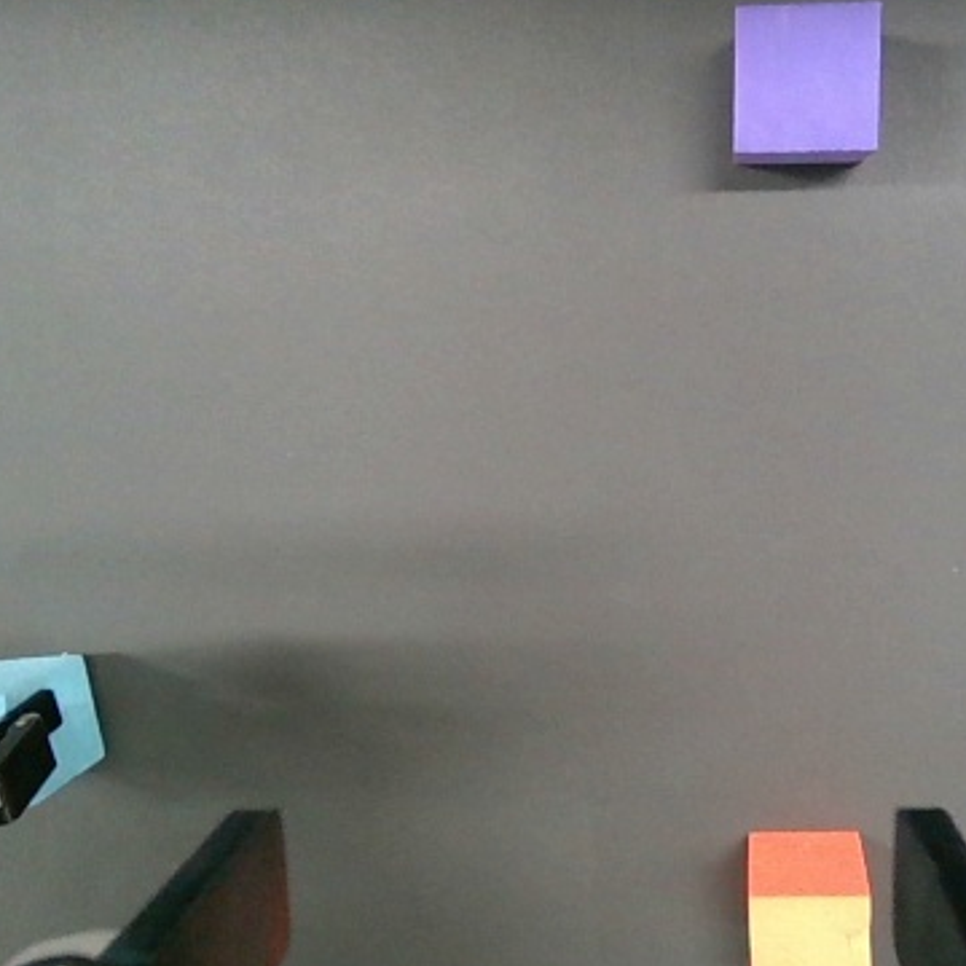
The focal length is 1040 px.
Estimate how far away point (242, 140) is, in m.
0.529
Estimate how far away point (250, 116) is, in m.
0.527
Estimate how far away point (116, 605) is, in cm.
58.8
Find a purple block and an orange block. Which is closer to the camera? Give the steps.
Purple block: at (806, 87), depth ≈ 44.9 cm
Orange block: at (806, 876), depth ≈ 54.0 cm
Depths: 44.9 < 54.0
Closer: purple block
